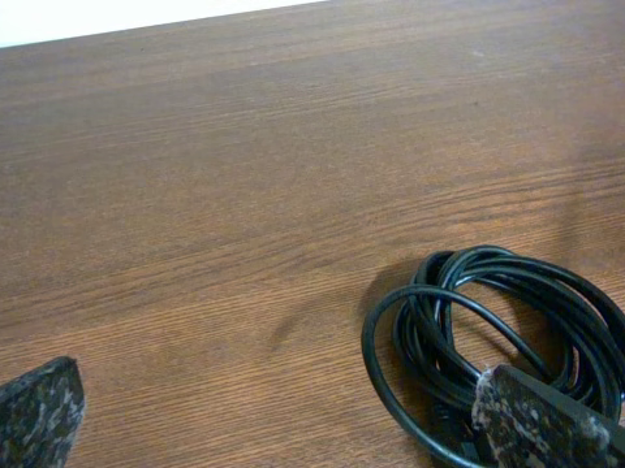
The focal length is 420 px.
Q: Give me the range from the camera to the surface at (130, 72). A rough figure will do.
A: Along the camera's viewing axis, the surface at (130, 72) is 0.45 metres out.
Q: I'd like the distance from the camera to the surface at (593, 77). A rough figure will do.
A: The estimated depth of the surface at (593, 77) from the camera is 0.43 metres.
Q: If I'm looking through this camera, how far away is the surface at (399, 380)? A rough figure will do.
A: The distance between the camera and the surface at (399, 380) comes out to 0.22 metres.
Q: Need depth of the surface at (330, 334) from the camera. A rough figure will do.
A: The estimated depth of the surface at (330, 334) from the camera is 0.24 metres.
Q: Give the depth of the surface at (73, 300) relative to the camera. A rough figure will do.
A: Seen from the camera, the surface at (73, 300) lies at a depth of 0.26 metres.
